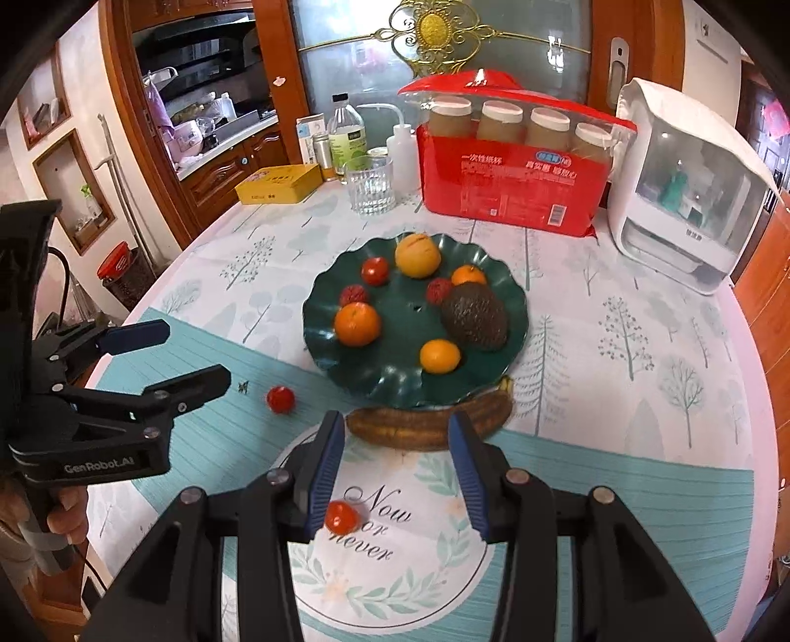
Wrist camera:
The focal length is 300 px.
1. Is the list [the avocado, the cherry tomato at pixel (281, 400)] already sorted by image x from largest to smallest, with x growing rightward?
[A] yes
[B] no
[A] yes
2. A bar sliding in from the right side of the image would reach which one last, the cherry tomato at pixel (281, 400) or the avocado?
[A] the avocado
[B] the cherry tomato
[B] the cherry tomato
